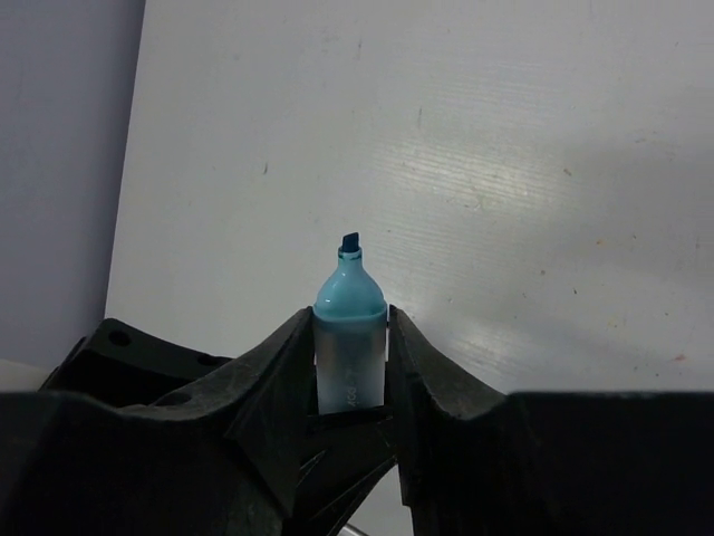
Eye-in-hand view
how far forward must the claw go to be level with the blue cap located at 350,240
Report lengths in metres. 0.009
Tell me the gap between the fingertips and the light blue pen. Report lengths in metres. 0.013
